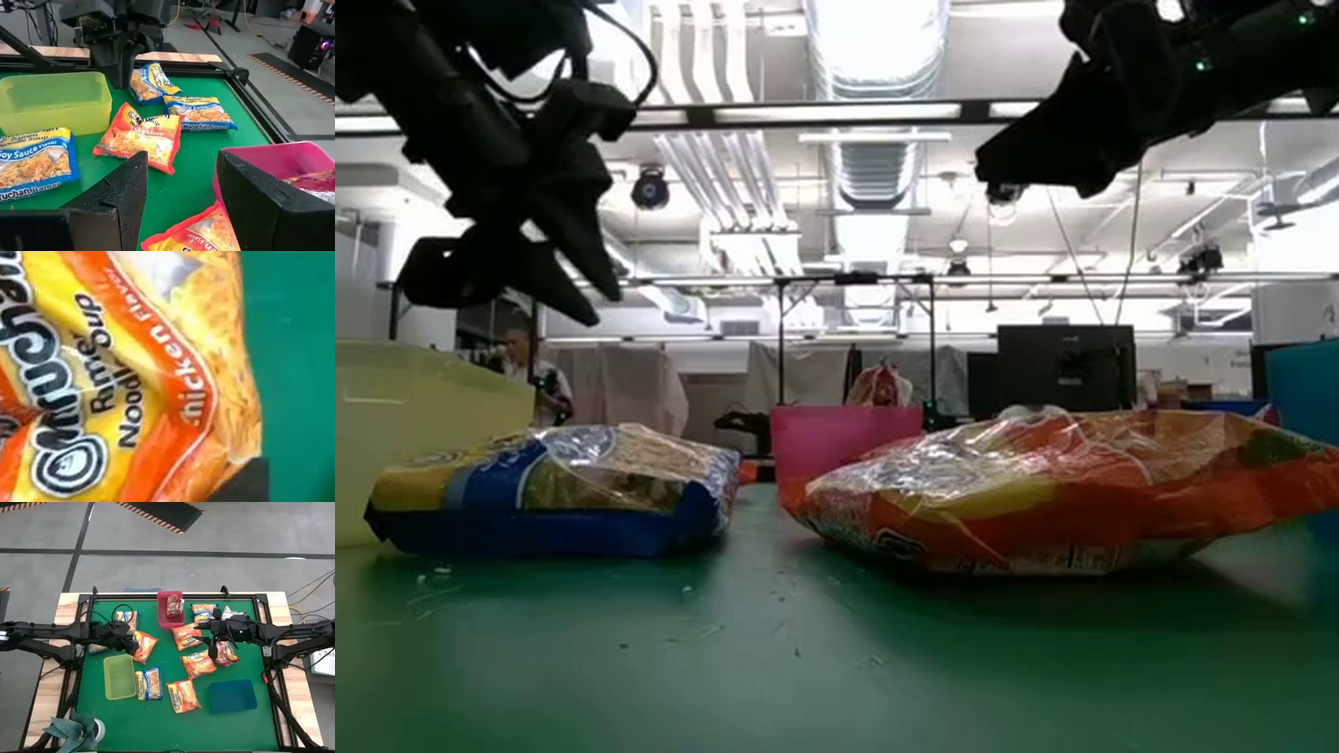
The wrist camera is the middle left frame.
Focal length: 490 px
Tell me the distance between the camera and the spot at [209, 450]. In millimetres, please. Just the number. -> 176
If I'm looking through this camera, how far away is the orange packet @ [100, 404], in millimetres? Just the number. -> 164
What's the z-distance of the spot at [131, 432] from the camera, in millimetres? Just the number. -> 165
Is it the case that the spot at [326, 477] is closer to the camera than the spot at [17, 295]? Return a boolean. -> false
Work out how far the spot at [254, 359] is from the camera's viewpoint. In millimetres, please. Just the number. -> 230
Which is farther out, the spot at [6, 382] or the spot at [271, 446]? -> spot at [271, 446]
